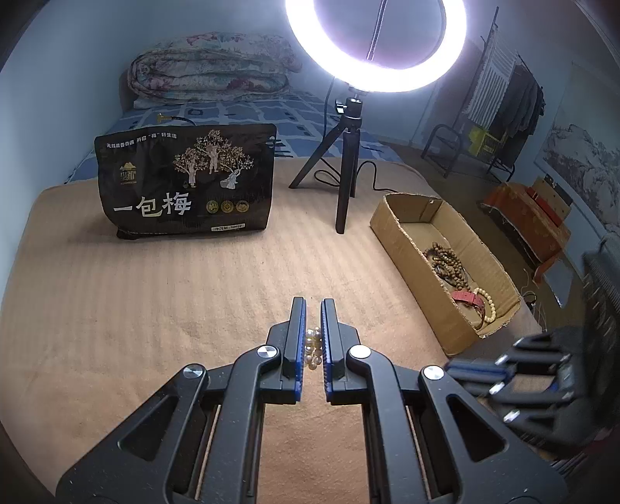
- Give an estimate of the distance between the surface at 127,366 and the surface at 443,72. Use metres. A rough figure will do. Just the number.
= 0.54
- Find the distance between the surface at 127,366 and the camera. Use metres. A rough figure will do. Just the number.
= 0.16
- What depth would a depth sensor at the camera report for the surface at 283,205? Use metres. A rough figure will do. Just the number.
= 0.39
